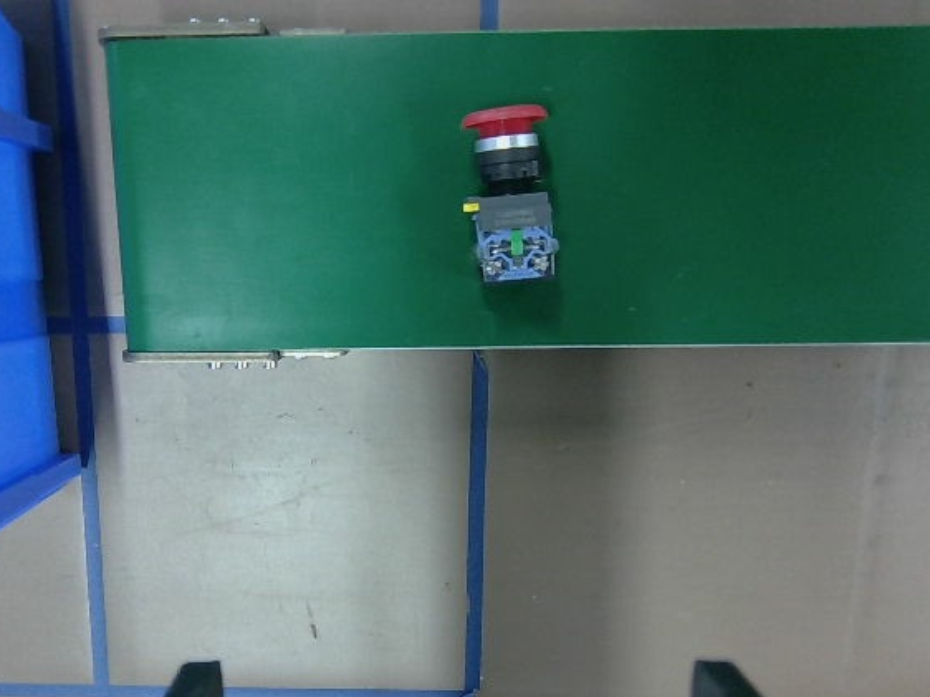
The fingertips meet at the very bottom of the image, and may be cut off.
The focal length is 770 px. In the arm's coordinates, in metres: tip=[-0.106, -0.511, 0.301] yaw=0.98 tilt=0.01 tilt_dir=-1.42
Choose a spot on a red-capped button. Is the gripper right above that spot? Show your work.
Red-capped button: at (512, 120)
Going straight down, the gripper lands at: (434, 432)
Offset right in the image ≈ 0.038 m
Offset up in the image ≈ 0.164 m
Image right, in the arm's axes = (cos(yaw), sin(yaw)) = (cos(0.98), sin(0.98)) = (0.557, 0.830)
Image up, in the arm's axes = (-sin(yaw), cos(yaw)) = (-0.830, 0.557)
Move = offset right × image right + offset up × image up = 0.038 × (0.557, 0.830) + 0.164 × (-0.830, 0.557) = (-0.115, 0.123) m
Goal = tip + move = (-0.106, -0.511) + (-0.115, 0.123) = (-0.221, -0.388) m
Length of the move = √((-0.115)² + 0.123²) = 0.168 m
Lined up (within 0.02 m)? 0.168 ≥ 0.02, so no
